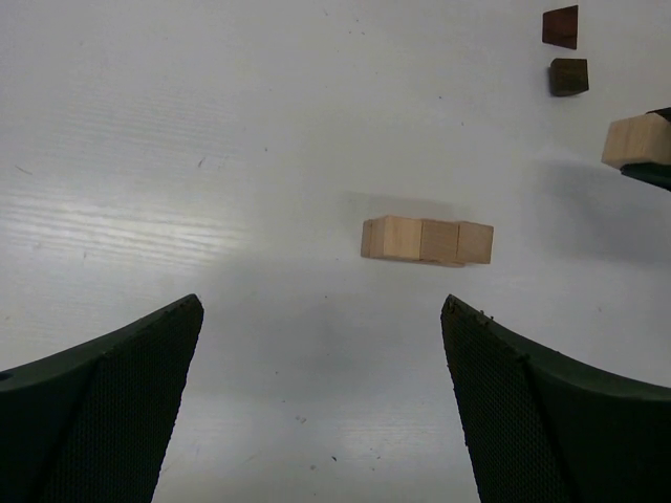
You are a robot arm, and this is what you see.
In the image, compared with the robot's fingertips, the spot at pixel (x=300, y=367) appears lower.
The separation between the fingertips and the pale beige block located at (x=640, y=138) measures 24.5 centimetres.
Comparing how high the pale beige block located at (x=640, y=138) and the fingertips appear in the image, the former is higher.
